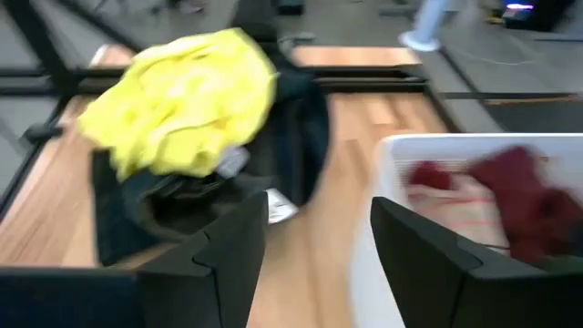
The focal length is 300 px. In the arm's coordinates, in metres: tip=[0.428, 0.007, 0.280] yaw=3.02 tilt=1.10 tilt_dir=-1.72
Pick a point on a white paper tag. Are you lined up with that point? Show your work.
White paper tag: at (235, 154)
Spot straight below the gripper: below the image
Error right in the image ≈ -0.069 m
Error up in the image ≈ 0.196 m
Image right, in the arm's axes = (cos(yaw), sin(yaw)) = (cos(3.02), sin(3.02)) = (-0.993, 0.121)
Image up, in the arm's axes = (-sin(yaw), cos(yaw)) = (-0.121, -0.993)
Move = error right × image right + error up × image up = -0.069 × (-0.993, 0.121) + 0.196 × (-0.121, -0.993) = (0.045, -0.203) m
New position = tip + move = (0.428, 0.007) + (0.045, -0.203) = (0.473, -0.196) m
Distance to move = √(0.045² + (-0.203)²) = 0.208 m
Lined up (within 0.02 m)? 0.208 ≥ 0.02, so no
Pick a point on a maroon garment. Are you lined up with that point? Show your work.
Maroon garment: at (539, 210)
Spot straight below the gripper: below the image
Error right in the image ≈ 0.200 m
Error up in the image ≈ 0.076 m
Image right, in the arm's axes = (cos(yaw), sin(yaw)) = (cos(3.02), sin(3.02)) = (-0.993, 0.121)
Image up, in the arm's axes = (-sin(yaw), cos(yaw)) = (-0.121, -0.993)
Move = error right × image right + error up × image up = 0.200 × (-0.993, 0.121) + 0.076 × (-0.121, -0.993) = (-0.208, -0.051) m
New position = tip + move = (0.428, 0.007) + (-0.208, -0.051) = (0.220, -0.044) m
Distance to move = √((-0.208)² + (-0.051)²) = 0.214 m
Lined up (within 0.02 m)? 0.214 ≥ 0.02, so no
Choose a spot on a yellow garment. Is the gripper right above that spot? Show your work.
Yellow garment: at (185, 107)
Spot straight below the gripper: below the image
Error right in the image ≈ -0.127 m
Error up in the image ≈ 0.223 m
Image right, in the arm's axes = (cos(yaw), sin(yaw)) = (cos(3.02), sin(3.02)) = (-0.993, 0.121)
Image up, in the arm's axes = (-sin(yaw), cos(yaw)) = (-0.121, -0.993)
Move = error right × image right + error up × image up = -0.127 × (-0.993, 0.121) + 0.223 × (-0.121, -0.993) = (0.099, -0.237) m
New position = tip + move = (0.428, 0.007) + (0.099, -0.237) = (0.527, -0.230) m
Distance to move = √(0.099² + (-0.237)²) = 0.257 m
Lined up (within 0.02 m)? 0.257 ≥ 0.02, so no
